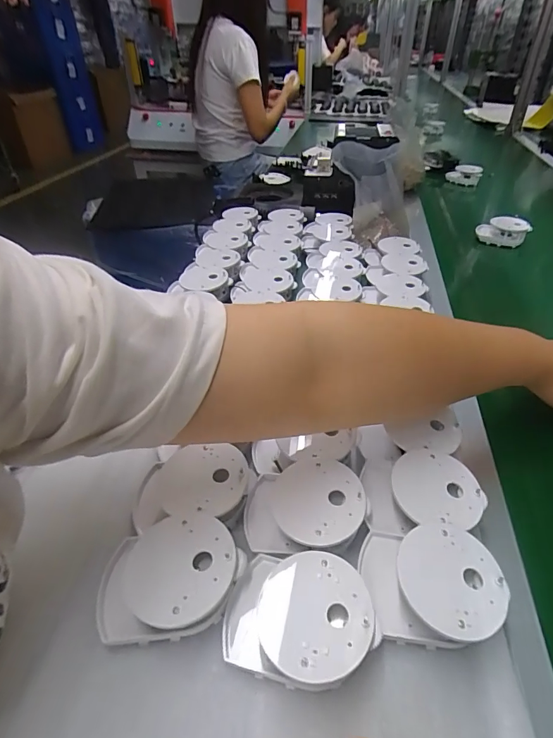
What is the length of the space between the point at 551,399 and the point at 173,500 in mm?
321

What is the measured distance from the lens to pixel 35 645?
24.6cm

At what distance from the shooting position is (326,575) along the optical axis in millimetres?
243

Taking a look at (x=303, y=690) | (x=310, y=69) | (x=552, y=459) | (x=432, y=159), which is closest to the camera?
(x=303, y=690)

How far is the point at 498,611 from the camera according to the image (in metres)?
0.227

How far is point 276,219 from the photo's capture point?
70.8cm

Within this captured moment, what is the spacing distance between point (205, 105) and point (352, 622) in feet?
5.578

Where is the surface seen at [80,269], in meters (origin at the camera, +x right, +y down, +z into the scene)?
(-0.095, -0.050, 0.203)

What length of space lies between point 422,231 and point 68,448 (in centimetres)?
89.1

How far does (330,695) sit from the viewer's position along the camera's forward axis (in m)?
0.225

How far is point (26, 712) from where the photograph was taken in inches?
8.85

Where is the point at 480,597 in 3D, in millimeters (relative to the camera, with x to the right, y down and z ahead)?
(119, 132, 231)

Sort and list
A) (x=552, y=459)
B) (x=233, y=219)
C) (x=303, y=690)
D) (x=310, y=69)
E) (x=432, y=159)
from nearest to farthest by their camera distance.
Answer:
1. (x=303, y=690)
2. (x=552, y=459)
3. (x=233, y=219)
4. (x=432, y=159)
5. (x=310, y=69)

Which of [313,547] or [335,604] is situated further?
[313,547]

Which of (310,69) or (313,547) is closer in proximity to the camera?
(313,547)

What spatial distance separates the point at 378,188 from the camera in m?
0.656

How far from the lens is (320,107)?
1734 millimetres

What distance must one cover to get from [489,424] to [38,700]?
16.38 inches

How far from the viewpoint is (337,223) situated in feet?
2.248

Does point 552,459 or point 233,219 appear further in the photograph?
point 233,219

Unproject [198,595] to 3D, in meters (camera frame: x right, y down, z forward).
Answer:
(-0.043, 0.128, 0.239)

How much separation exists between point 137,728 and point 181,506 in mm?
111

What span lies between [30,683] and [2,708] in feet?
0.044
